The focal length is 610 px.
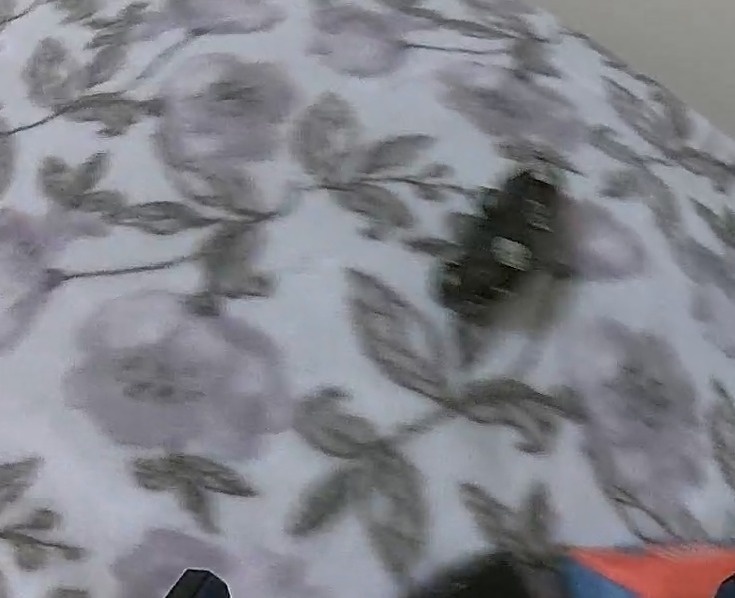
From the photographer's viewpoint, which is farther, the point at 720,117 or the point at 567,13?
the point at 567,13

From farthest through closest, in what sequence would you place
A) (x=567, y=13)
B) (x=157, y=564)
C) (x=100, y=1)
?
(x=567, y=13) > (x=100, y=1) > (x=157, y=564)

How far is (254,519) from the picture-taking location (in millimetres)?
173

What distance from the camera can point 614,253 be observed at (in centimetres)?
24.7

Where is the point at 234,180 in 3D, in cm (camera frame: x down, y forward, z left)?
(-4.8, 23.6, 5.3)

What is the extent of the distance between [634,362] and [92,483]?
199 mm

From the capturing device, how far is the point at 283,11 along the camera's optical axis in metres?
0.299

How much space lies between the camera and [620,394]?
213 mm

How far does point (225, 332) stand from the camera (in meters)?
0.203

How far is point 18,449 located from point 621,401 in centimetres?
21.4

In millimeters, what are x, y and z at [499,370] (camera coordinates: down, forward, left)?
(25, 211, -47)

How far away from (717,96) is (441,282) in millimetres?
248

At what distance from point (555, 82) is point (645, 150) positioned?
6.0 cm

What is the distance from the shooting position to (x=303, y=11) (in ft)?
0.989

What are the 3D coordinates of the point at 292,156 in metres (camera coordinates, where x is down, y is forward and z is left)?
(-0.059, 0.247, 0.031)

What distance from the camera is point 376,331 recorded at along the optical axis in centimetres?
21.1

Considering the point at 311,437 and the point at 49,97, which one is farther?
the point at 49,97

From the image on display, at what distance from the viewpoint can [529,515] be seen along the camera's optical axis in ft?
0.607

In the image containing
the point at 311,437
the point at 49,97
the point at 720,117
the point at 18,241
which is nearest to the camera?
the point at 311,437

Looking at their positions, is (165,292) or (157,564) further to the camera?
(165,292)

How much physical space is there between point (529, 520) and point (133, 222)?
7.03 inches

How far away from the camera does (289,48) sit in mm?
283

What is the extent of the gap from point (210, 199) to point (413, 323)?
9.2cm
